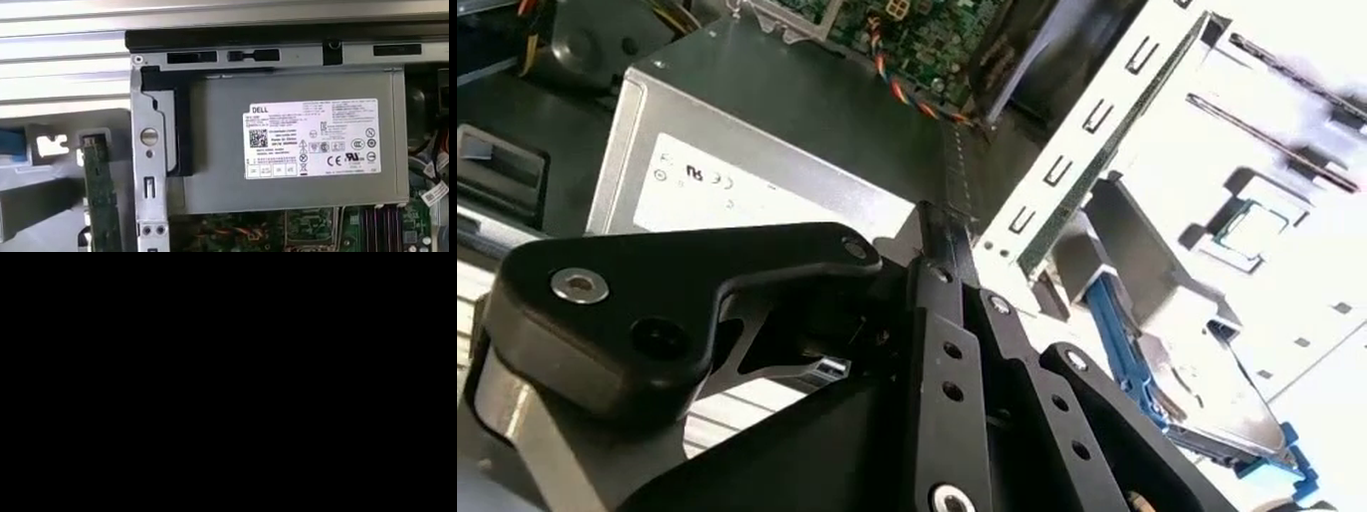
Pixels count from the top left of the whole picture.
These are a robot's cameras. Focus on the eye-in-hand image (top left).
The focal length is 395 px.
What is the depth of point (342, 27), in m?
0.21
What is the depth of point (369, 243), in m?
0.36
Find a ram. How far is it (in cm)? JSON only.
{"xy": [96, 209], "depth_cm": 30.9}
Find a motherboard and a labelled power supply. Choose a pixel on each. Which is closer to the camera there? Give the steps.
Motherboard: at (221, 232), depth ≈ 36.4 cm
Labelled power supply: at (291, 168), depth ≈ 22.3 cm
Comparison: 22.3 < 36.4
Closer to the camera: labelled power supply
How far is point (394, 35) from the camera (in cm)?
21.2
